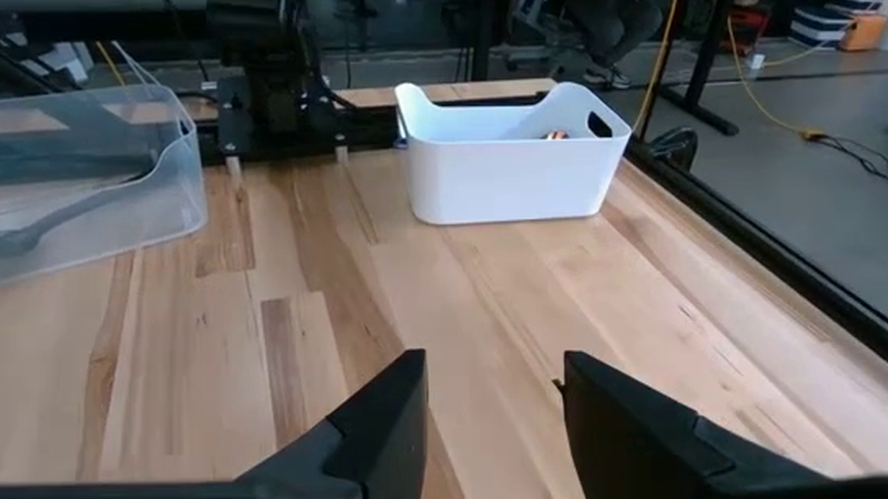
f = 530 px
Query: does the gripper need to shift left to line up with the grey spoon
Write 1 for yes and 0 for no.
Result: 1
